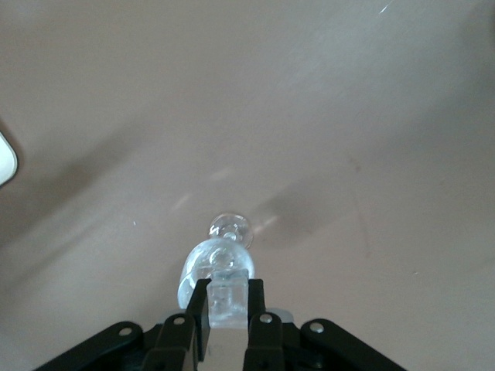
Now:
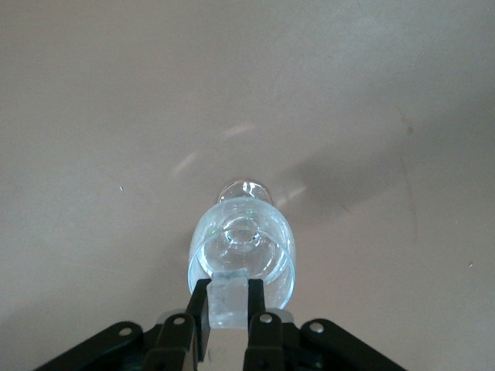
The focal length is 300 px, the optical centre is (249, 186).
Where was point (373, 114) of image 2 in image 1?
[326, 157]
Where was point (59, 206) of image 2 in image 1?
[88, 238]
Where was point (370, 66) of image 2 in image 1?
[321, 121]
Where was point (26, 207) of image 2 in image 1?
[64, 240]
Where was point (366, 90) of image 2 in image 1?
[320, 140]
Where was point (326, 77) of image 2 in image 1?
[288, 131]
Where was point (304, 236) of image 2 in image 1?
[278, 254]
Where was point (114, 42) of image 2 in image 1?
[124, 113]
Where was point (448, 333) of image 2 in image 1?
[401, 328]
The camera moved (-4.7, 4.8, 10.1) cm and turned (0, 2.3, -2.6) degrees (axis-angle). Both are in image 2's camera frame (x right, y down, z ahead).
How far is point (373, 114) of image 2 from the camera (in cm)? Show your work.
Same point in image 1: (326, 157)
Lens distortion: small
Corrected for the turn = (326, 157) rotated by (0, -2.3, 2.6) degrees = (315, 160)
Shift in x = 315 − 373 = -58 px
Pixels from centre = 315 − 249 = 66 px
Depth = (focal length × move right − pixels from centre × move ahead) ÷ shift = (300 × (-4.7) − 66 × 10.1) ÷ (-58) = (-1410 − 666.6) ÷ (-58) = -2076.6 ÷ (-58) = 35.8 cm
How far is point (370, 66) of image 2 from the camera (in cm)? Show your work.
Same point in image 1: (321, 121)
Lens distortion: small
Corrected for the turn = (321, 121) rotated by (0, -2.3, 2.6) degrees = (311, 125)
Shift in x = 311 − 370 = -59 px
Pixels from centre = 311 − 249 = 62 px
Depth = (focal length × move right − pixels from centre × move ahead) ÷ shift = (300 × (-4.7) − 62 × 10.1) ÷ (-59) = (-1410 − 626.2) ÷ (-59) = -2036.2 ÷ (-59) = 34.5 cm
